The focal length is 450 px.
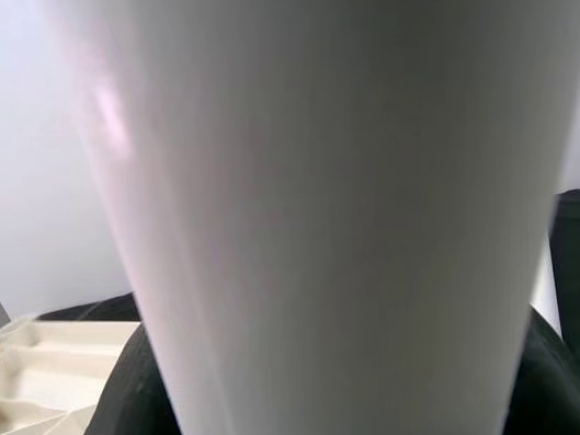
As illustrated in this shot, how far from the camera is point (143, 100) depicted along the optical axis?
4.2 centimetres

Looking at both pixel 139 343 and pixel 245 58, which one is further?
pixel 139 343

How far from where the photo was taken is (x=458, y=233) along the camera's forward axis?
0.047m

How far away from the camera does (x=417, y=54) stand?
0.125 ft

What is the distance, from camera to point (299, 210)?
0.142 feet

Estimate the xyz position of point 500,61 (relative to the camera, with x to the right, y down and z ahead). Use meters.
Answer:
(0.019, -0.014, 0.041)

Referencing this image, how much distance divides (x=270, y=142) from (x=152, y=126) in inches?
0.48

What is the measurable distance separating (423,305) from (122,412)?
0.143 ft

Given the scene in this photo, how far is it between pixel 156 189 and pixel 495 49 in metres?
0.036

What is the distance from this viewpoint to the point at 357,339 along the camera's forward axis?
0.169 ft

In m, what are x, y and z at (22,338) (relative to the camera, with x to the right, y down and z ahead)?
(-0.319, 0.144, 0.521)

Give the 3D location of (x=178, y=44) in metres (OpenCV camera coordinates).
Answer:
(-0.010, -0.015, 0.039)

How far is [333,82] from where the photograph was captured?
0.038m

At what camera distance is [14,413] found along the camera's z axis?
39.7 centimetres

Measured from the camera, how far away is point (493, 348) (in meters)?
0.059

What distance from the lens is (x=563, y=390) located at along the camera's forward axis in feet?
0.210

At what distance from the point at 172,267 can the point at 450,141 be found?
33 millimetres

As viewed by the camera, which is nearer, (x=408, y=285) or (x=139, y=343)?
(x=408, y=285)

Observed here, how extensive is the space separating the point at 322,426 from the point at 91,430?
32 millimetres

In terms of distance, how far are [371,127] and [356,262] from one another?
14 mm
